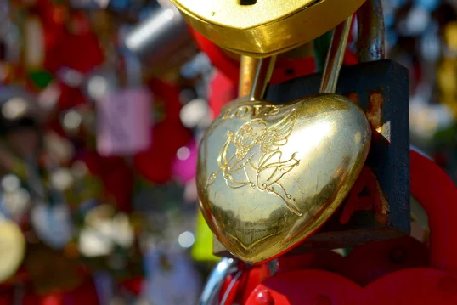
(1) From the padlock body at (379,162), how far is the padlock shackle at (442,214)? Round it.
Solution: 3 cm
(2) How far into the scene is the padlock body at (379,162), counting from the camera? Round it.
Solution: 25 cm
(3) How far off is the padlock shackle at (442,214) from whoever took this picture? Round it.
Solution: 27 cm
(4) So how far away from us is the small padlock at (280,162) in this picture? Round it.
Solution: 24 cm
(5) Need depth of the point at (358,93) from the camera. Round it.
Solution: 26 cm
